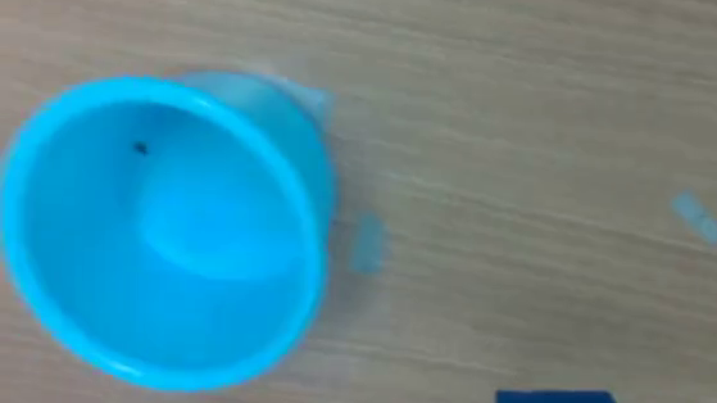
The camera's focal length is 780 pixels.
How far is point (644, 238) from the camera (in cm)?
30.0
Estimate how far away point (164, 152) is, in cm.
29.9
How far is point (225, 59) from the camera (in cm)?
29.0
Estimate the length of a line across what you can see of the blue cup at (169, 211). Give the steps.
Actual size: about 10.0 cm
Edge pixels: (169, 78), (169, 389)
Apparent size = 389 - 78 = 311 px
